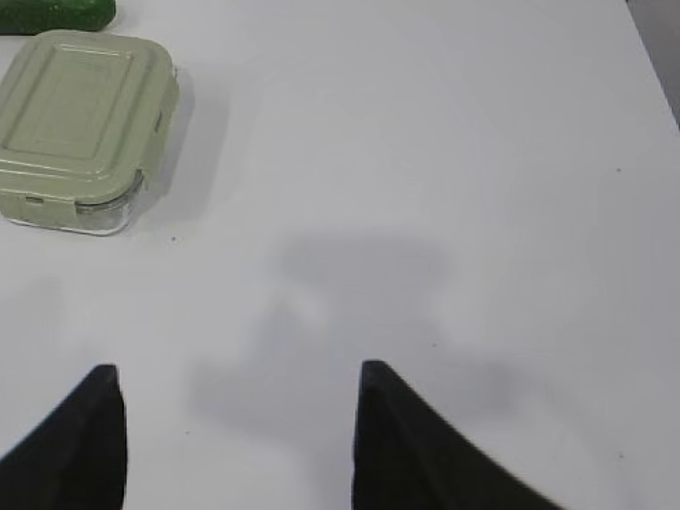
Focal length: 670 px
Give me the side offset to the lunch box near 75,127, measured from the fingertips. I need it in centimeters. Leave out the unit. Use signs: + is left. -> 9.0
